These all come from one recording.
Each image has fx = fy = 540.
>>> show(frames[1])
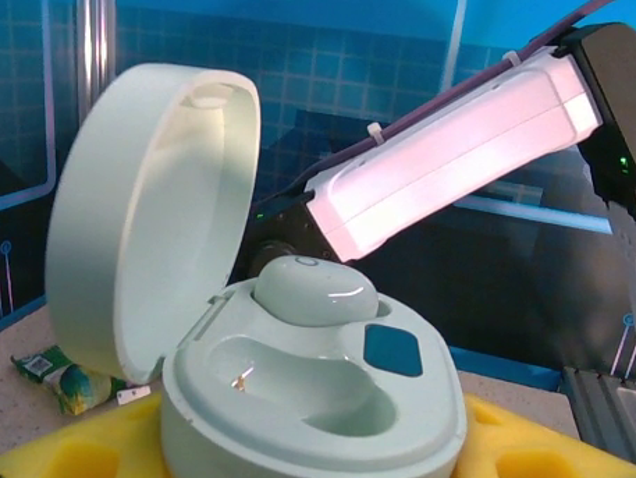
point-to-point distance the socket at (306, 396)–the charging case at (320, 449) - 1.7 centimetres.
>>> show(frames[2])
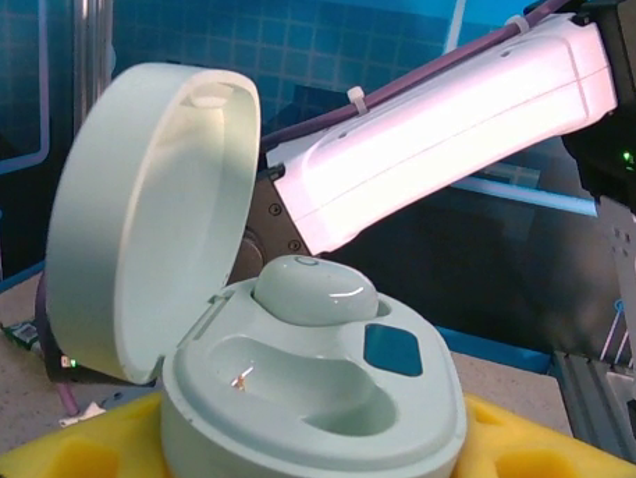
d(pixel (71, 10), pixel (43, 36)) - 6.4 centimetres.
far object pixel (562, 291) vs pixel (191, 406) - Pixel (562, 291).
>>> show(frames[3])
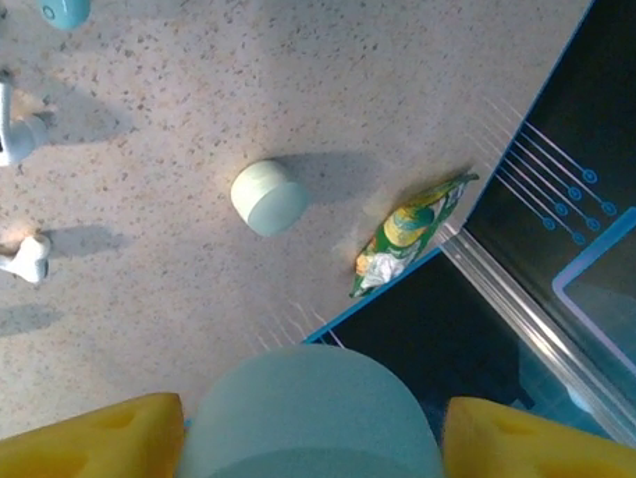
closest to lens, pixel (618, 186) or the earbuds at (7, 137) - The earbuds at (7, 137).
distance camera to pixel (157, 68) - 21.9 centimetres.
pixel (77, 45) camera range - 18.7 centimetres.
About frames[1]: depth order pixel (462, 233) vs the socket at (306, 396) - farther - Pixel (462, 233).
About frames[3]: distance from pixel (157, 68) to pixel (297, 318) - 44.6 centimetres.
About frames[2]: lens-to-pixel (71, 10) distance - 73.5 centimetres.
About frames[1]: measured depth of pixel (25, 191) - 72.4 centimetres.
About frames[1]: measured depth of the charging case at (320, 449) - 6.4 centimetres.
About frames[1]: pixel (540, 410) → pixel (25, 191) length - 72.0 centimetres.
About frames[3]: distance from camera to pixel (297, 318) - 63.3 centimetres.
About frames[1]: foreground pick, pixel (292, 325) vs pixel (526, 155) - Pixel (292, 325).
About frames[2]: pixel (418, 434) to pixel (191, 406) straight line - 2.8 centimetres.
